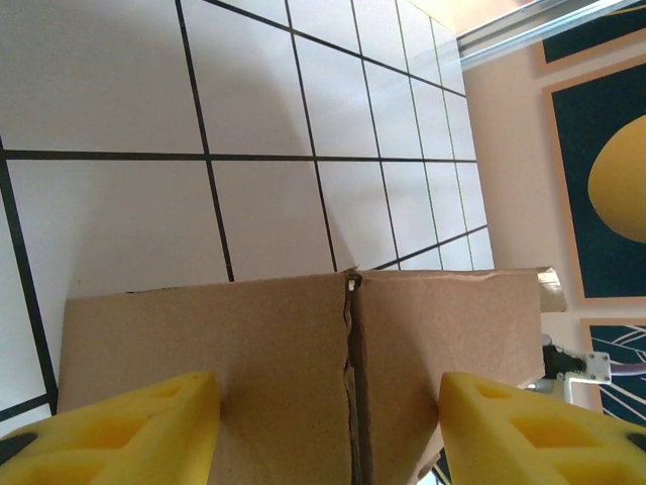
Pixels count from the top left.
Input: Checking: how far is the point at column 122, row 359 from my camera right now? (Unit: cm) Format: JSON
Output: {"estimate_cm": 12.8}
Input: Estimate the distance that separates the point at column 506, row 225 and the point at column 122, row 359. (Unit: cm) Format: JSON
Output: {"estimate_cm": 62.8}
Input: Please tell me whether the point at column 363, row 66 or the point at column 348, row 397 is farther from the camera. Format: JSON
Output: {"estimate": "point at column 363, row 66"}
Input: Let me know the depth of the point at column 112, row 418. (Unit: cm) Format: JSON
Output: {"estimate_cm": 7.1}
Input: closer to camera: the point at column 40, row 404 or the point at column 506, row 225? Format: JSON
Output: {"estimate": "point at column 40, row 404"}
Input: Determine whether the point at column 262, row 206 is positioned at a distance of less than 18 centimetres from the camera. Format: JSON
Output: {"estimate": false}
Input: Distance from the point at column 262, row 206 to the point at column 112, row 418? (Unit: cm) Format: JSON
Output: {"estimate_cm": 20.1}
